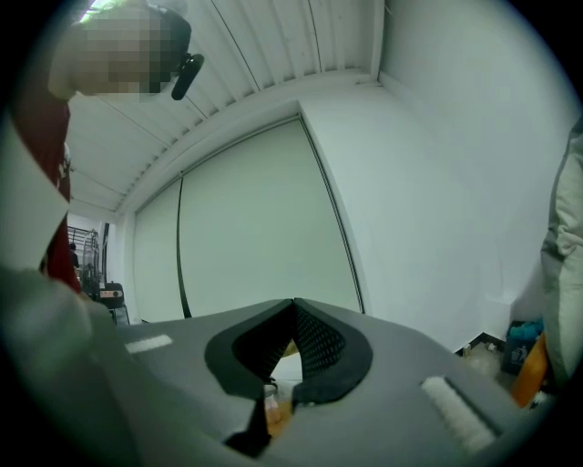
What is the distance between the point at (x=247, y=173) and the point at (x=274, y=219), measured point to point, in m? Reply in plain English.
The vector from the point at (x=247, y=173) to the point at (x=274, y=219) has a length of 0.589m.
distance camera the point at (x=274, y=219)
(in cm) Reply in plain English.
Measured from the camera, the point at (x=274, y=219) is 110.0cm away.
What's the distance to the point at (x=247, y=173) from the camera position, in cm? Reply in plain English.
The distance from the camera to the point at (x=247, y=173) is 127.1cm.
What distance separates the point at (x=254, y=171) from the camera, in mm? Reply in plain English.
Measured from the camera, the point at (x=254, y=171) is 1254mm away.
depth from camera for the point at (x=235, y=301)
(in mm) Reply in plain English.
The point at (x=235, y=301) has a depth from the camera of 1044mm.
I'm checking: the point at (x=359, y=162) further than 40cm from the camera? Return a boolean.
True
